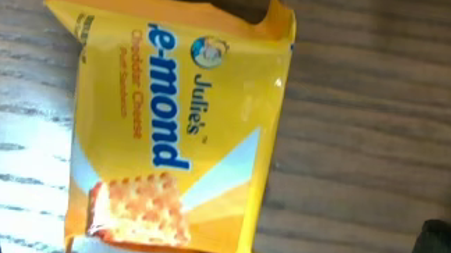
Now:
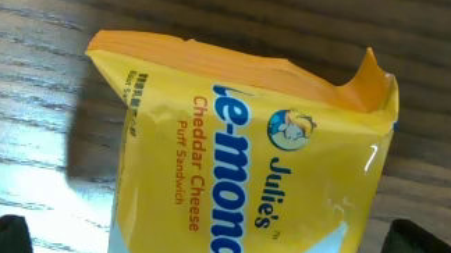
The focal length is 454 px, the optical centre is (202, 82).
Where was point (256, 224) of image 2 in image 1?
[188, 130]
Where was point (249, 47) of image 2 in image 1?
out of view
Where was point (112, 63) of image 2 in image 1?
[64, 8]
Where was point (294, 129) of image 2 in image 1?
[212, 51]
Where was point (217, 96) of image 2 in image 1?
[150, 29]
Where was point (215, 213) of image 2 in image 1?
[153, 122]
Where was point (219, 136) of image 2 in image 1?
[152, 59]
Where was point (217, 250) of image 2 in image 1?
[158, 154]
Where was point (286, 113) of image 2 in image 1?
[205, 39]
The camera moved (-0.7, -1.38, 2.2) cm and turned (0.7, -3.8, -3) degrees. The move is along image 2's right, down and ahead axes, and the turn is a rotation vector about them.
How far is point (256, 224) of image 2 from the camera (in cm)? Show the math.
Match in image 1: (188, 130)
Lens distortion: small
With the camera's turn undone = (188, 130) rotated by (-0.7, 3.8, 3) degrees = (215, 136)
Parallax in y = 136 - 224 = -88 px
Pixels from centre = 136 - 82 = 54 px
Depth = (focal length * move down - pixels from centre * move ahead) / parallax = (454 * (-1.38) - 54 * 2.2) / (-88) = (-626.52 - 118.8) / (-88) = -745.32 / (-88) = 8.5 cm
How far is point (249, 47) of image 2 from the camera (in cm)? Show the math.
Match in image 1: out of view, so can't triangulate
Estimated depth ~ 10.3 cm
